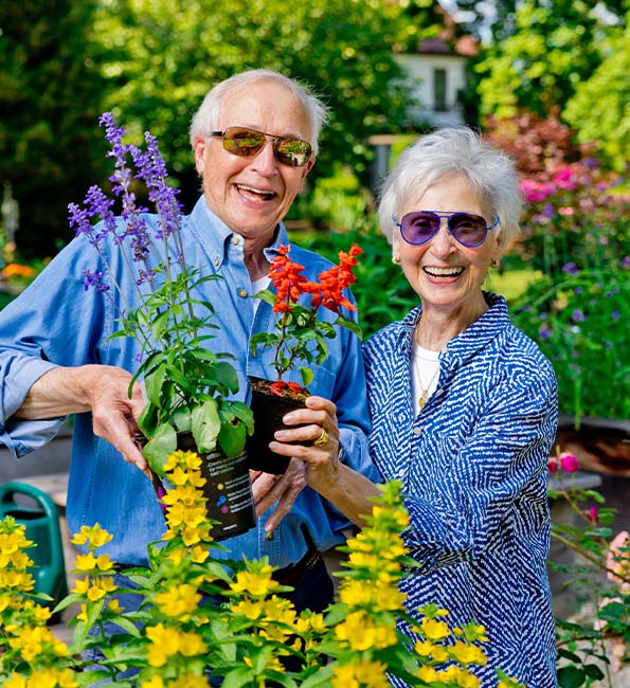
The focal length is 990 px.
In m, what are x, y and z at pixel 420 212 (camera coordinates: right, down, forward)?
(0.24, -0.30, 2.28)

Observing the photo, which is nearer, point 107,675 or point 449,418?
point 107,675

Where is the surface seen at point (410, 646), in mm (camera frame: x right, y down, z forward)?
(155, 492, 1609)

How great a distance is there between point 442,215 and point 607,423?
2.82 metres

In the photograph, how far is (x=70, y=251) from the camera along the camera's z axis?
207 cm

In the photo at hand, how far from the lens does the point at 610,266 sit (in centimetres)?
688

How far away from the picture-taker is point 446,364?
2.22 meters

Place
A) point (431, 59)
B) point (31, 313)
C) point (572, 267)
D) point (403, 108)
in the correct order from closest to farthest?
1. point (31, 313)
2. point (572, 267)
3. point (403, 108)
4. point (431, 59)

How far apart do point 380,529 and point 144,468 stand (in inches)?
24.5

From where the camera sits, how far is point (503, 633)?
214 centimetres

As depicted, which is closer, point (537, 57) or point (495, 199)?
point (495, 199)

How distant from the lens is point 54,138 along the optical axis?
70.3 feet

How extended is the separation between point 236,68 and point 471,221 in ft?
67.0

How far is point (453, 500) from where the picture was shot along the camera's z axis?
204cm

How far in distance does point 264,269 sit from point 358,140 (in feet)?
72.1

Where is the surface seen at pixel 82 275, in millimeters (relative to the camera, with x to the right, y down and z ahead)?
(-484, -142, 2055)

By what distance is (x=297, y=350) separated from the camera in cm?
186

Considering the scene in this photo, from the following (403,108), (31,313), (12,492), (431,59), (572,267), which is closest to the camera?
(31,313)

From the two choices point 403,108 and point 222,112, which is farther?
point 403,108

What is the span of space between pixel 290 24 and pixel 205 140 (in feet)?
68.5

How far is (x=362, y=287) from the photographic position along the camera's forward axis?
4.39 meters

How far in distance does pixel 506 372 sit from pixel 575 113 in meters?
21.8

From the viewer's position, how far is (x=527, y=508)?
7.22 ft
